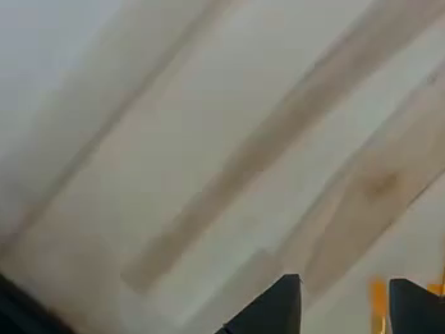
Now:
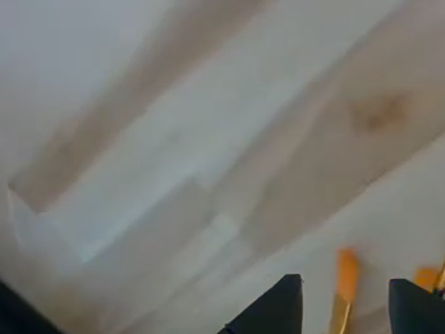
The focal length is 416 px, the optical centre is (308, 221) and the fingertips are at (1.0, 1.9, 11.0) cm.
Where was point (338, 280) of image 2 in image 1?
[373, 303]
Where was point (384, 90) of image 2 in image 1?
[383, 170]
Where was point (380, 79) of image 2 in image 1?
[380, 164]
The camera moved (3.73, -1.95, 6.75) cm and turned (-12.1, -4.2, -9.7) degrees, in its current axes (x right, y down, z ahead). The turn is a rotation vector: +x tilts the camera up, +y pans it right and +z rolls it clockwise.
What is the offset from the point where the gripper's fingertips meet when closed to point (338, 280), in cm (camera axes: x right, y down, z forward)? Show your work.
In image 1: (373, 303)
Lens distortion: small
Without the rotation = (373, 303) rotated by (12.1, 4.2, 9.7) degrees = (396, 227)
Shift in x = 396 - 338 = 58 px
Pixels from centre = 396 - 308 = 88 px
Depth = (focal length × move right - pixels from centre × move ahead) / shift = (416 × 3.73 - 88 × 6.75) / 58 = (1551.68 - 594) / 58 = 957.68 / 58 = 16.5 cm
Right of the camera = (x - centre x) × depth / focal length = (338 - 308) × 16.5 / 416 = 1.2 cm
Down from the camera = (y - centre y) × depth / focal length = (280 - 221) × 16.5 / 416 = 2.3 cm
From the fingertips = (right, down, depth) - fingertips = (1.2, 2.3, 16.5) - (1.0, 1.9, 11.0) = (0.2, 0.4, 5.5) cm
Between the fingers? no
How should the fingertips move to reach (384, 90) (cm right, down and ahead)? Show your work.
In image 1: (383, 170)
Lens distortion: small
Without the rotation = (383, 170) rotated by (12.1, 4.2, 9.7) degrees = (435, 93)
Shift in x = 435 - 384 = 51 px
Pixels from centre = 435 - 308 = 127 px
Depth = (focal length × move right - pixels from centre × move ahead) / shift = (416 × 3.73 - 127 × 6.75) / 51 = (1551.68 - 857.25) / 51 = 694.43 / 51 = 13.6 cm
Right of the camera = (x - centre x) × depth / focal length = (384 - 308) × 13.6 / 416 = 2.5 cm
Down from the camera = (y - centre y) × depth / focal length = (90 - 221) × 13.6 / 416 = -4.3 cm
From the fingertips = (right, down, depth) - fingertips = (2.5, -4.3, 13.6) - (1.0, 1.9, 11.0) = (1.5, -6.2, 2.6) cm
Between the fingers? no
